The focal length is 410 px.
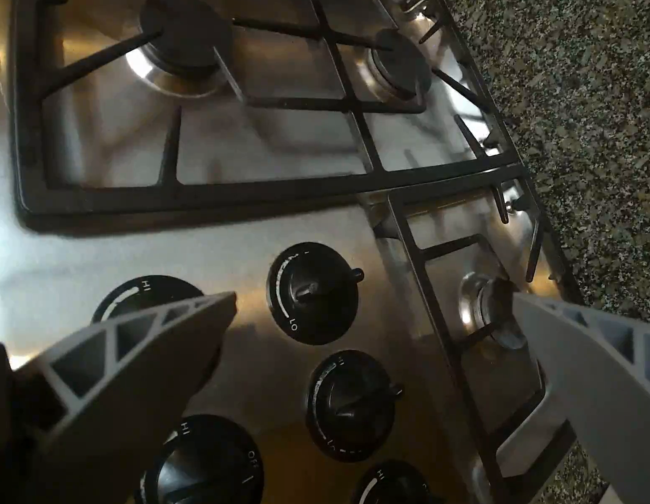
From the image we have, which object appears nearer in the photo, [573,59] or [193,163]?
[193,163]

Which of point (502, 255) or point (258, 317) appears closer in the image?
point (258, 317)

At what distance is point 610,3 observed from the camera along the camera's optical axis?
1.233 ft

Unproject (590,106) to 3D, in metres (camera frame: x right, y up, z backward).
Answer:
(0.319, 0.169, -0.428)

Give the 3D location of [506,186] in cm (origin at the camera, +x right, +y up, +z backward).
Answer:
(20.0, 7.0, -42.9)

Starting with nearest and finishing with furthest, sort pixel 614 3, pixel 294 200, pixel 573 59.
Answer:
pixel 294 200 < pixel 614 3 < pixel 573 59

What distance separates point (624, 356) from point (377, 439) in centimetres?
22.2

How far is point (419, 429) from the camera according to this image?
295 mm

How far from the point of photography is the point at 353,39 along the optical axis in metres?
0.36

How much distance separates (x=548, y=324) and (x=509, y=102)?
1.690 ft

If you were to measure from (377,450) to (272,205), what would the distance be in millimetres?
177

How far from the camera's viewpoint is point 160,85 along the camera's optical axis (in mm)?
287

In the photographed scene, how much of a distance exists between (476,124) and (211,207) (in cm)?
35.0

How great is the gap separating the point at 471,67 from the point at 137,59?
38.5cm

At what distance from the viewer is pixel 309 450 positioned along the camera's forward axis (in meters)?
0.25

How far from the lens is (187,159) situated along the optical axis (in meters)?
0.28

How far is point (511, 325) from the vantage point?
0.37 metres

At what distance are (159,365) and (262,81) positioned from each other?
0.849 ft

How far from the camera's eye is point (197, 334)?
9.7 centimetres

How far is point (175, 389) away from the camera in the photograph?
9.0 centimetres

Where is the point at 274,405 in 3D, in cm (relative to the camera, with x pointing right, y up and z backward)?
(-3.0, -8.9, -24.8)

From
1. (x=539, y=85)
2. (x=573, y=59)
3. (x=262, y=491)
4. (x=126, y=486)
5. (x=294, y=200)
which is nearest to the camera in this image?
(x=126, y=486)

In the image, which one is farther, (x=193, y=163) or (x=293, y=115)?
(x=293, y=115)
